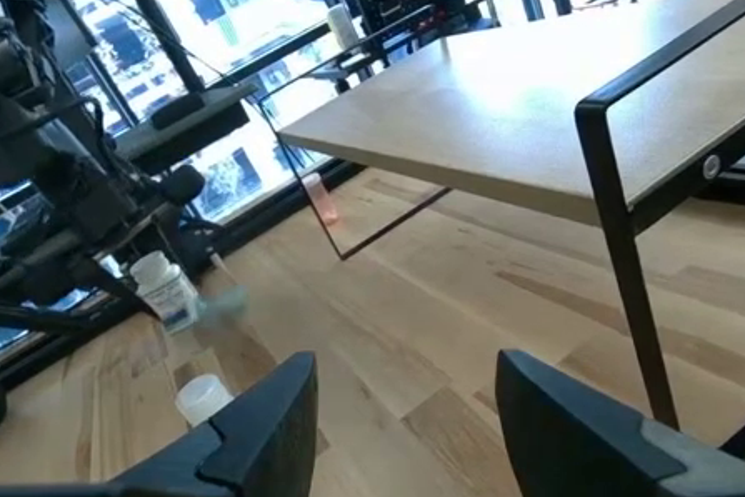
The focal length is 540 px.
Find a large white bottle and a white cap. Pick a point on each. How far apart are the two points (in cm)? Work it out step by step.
Large white bottle: at (165, 289), depth ≈ 53.9 cm
White cap: at (204, 397), depth ≈ 34.9 cm
Difference in the image plane ≈ 11.6 cm
Depth difference = 53.9 − 34.9 = 19.0 cm
Straight-line distance = √(difference in the image plane² + depth difference²) = √(11.6² + 19.0²) = 22.3 cm
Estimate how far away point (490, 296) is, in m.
0.415
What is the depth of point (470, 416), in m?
0.325
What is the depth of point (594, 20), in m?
0.368
